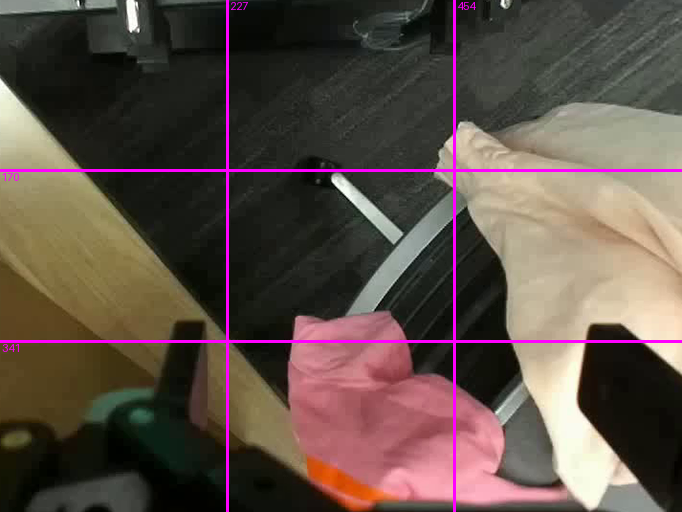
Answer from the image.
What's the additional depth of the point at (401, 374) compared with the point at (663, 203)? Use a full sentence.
The point at (401, 374) sits deeper in the scene than the point at (663, 203), by 6.2 cm.
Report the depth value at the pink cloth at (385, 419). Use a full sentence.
The distance between the camera and the pink cloth at (385, 419) comes out to 40.4 cm.
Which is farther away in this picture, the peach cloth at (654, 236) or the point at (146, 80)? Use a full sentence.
Comparing how far the peach cloth at (654, 236) and the point at (146, 80) are from the camera, the farther is the point at (146, 80).
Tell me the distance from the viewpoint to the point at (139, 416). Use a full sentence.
Along the camera's viewing axis, the point at (139, 416) is 11.0 cm out.
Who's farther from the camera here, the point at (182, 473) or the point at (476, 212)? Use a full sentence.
As for the point at (182, 473) and the point at (476, 212), the farther away is the point at (476, 212).
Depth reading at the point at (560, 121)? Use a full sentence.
In camera coordinates, the point at (560, 121) has a depth of 54.0 cm.
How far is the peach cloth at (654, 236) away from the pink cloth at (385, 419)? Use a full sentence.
In the real scene, the peach cloth at (654, 236) and the pink cloth at (385, 419) are separated by 17.3 cm, point to point.
